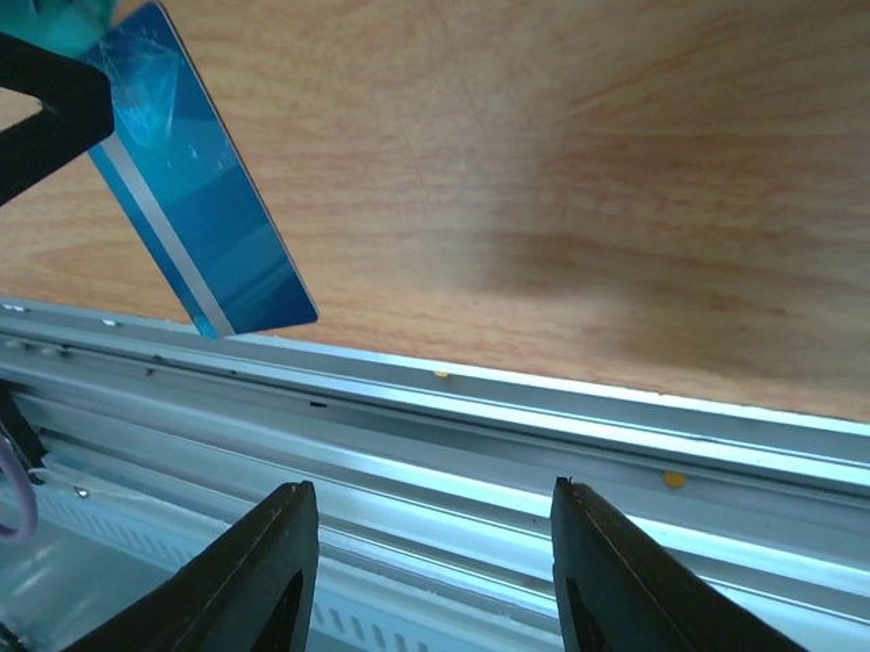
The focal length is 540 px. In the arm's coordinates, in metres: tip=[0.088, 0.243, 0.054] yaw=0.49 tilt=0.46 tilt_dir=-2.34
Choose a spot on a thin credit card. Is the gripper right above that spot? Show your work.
Thin credit card: at (170, 163)
Going straight down, the gripper lands at: (517, 363)
Error right in the picture ≈ -0.099 m
Error up in the picture ≈ 0.038 m
Picture right, in the arm's axes = (cos(yaw), sin(yaw)) = (cos(0.49), sin(0.49)) = (0.882, 0.471)
Picture up, in the arm's axes = (-sin(yaw), cos(yaw)) = (-0.471, 0.882)
Move = error right × picture right + error up × picture up = -0.099 × (0.882, 0.471) + 0.038 × (-0.471, 0.882) = (-0.105, -0.013) m
New position = tip + move = (0.088, 0.243) + (-0.105, -0.013) = (-0.017, 0.230) m
Length of the move = √((-0.105)² + (-0.013)²) = 0.106 m
Lined up (within 0.02 m)? 0.106 ≥ 0.02, so no
